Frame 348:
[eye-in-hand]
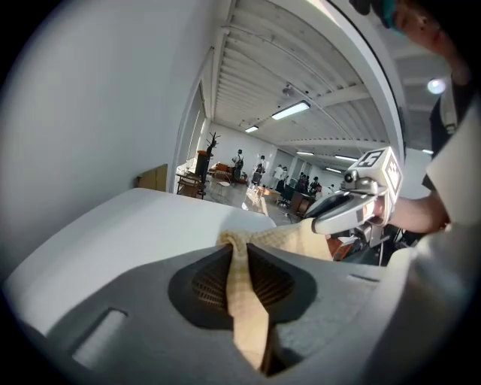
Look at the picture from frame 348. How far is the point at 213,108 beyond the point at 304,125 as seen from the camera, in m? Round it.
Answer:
About 0.5 m
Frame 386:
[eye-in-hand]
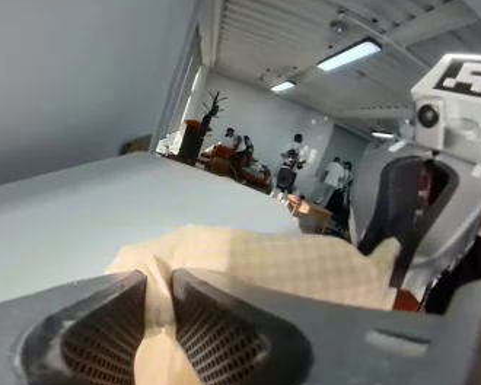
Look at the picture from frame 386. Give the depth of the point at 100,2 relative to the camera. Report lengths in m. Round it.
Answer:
About 0.4 m
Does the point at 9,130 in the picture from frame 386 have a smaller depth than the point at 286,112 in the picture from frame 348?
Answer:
Yes
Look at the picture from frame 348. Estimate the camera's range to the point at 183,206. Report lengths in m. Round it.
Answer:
About 0.4 m
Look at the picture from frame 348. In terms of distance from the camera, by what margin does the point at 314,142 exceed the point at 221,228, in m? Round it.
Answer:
About 3.3 m
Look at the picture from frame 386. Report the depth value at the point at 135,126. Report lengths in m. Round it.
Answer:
About 1.1 m
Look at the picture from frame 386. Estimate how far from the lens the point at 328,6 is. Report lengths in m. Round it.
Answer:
About 2.1 m
